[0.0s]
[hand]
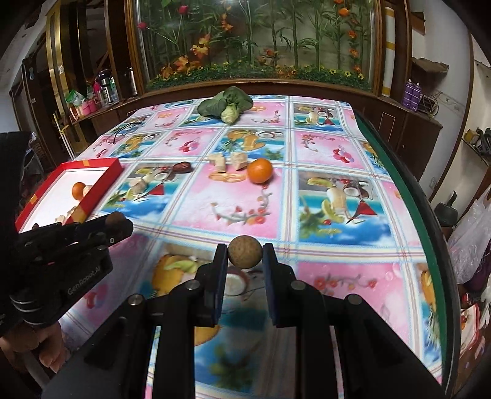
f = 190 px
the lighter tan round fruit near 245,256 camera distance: 10.7 cm
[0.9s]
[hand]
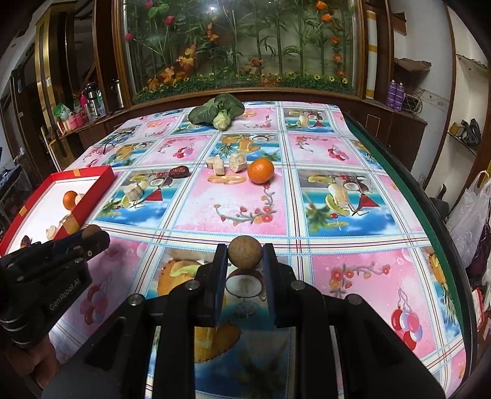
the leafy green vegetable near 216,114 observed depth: 40.2 cm
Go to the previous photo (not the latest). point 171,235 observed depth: 20.1 cm
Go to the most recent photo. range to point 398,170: 26.2 cm
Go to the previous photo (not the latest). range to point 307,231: 19.4 cm
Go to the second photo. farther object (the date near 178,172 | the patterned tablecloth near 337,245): the date
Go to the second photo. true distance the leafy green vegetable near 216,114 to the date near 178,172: 21.3 cm
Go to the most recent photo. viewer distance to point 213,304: 6.5 cm
